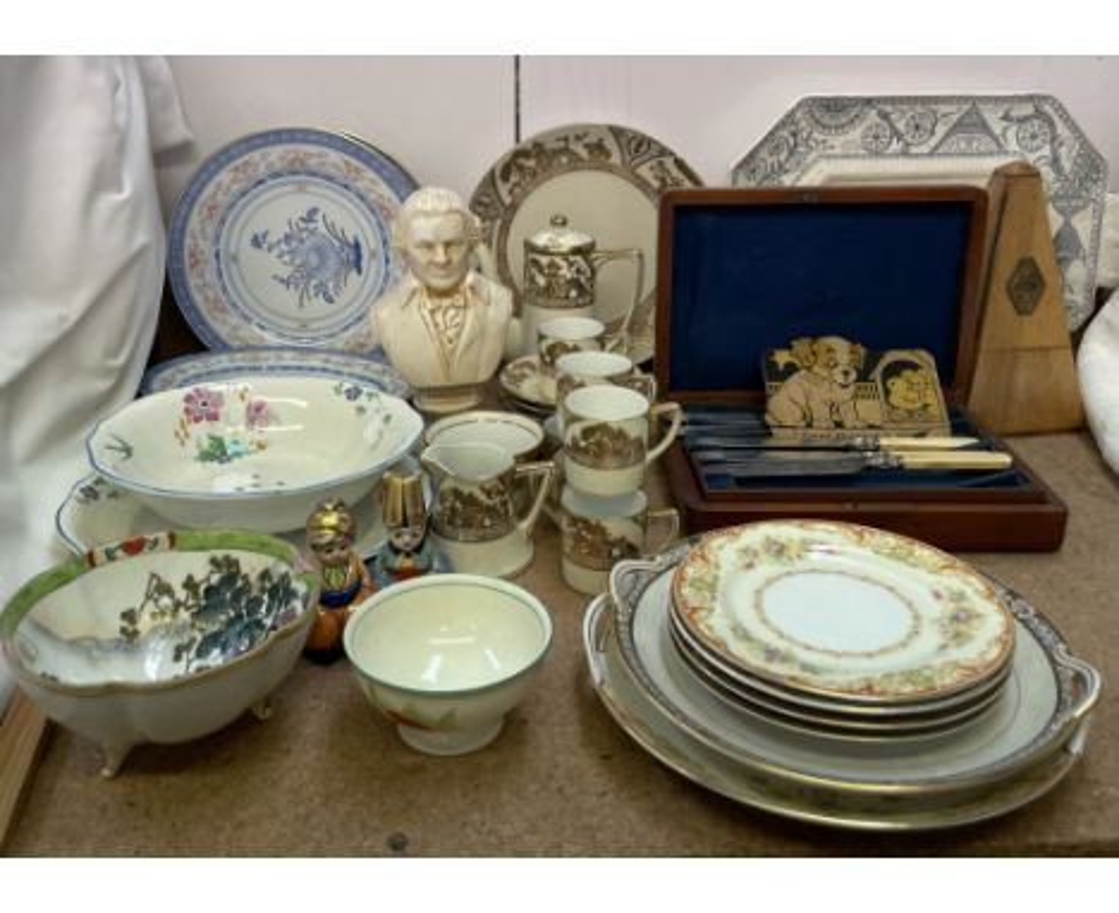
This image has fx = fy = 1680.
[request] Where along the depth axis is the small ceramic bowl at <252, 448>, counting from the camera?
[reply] ~1.18 meters
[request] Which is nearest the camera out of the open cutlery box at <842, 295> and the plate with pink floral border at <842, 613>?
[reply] the plate with pink floral border
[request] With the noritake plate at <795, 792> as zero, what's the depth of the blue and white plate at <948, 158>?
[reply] ~0.45 meters
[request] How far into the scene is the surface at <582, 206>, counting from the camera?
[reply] ~1.35 meters
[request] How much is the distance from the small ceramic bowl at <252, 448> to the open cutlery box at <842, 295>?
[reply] ~0.45 meters
